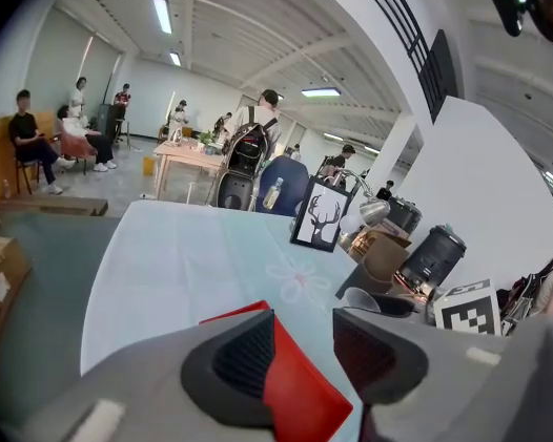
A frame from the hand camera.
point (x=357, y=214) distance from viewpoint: 32.9 centimeters
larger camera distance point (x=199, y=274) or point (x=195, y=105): point (x=195, y=105)
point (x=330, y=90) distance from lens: 227.5 centimeters
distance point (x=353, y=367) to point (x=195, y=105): 569.6 centimeters
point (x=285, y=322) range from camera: 22.4 centimeters
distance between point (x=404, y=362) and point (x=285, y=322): 22.0 centimeters
